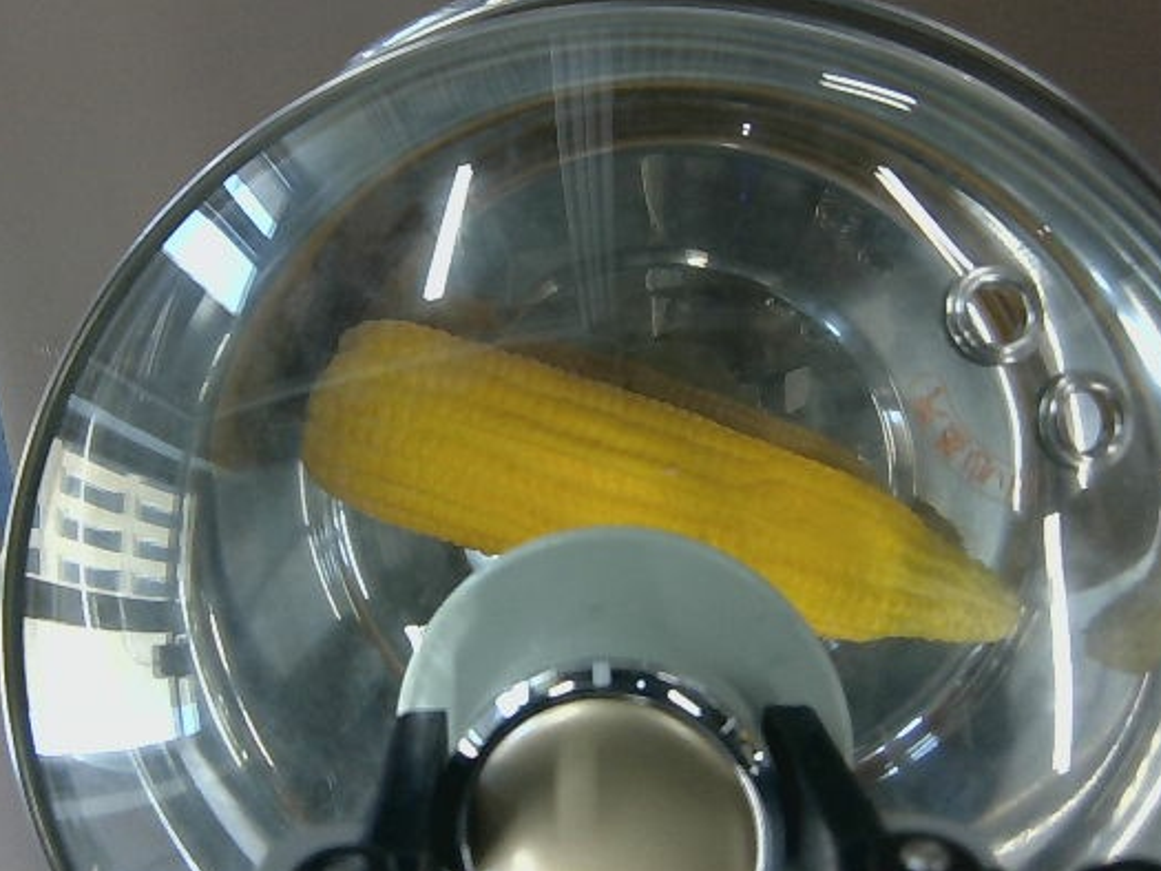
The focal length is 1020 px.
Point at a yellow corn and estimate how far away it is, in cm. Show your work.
Position in the image: (465, 443)
Opposite edges: (311, 394), (1017, 614)
Apparent span = √((1017 - 311)² + (614 - 394)²) = 739 px
True span ≈ 17.4 cm
Distance = focal length · true span / apparent span = 1020 · 17.4 / 739 = 24.0 cm
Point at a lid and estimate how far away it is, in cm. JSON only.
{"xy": [602, 175], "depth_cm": 23.3}
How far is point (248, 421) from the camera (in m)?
0.236
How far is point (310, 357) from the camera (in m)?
0.240
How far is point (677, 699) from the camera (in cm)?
14.1
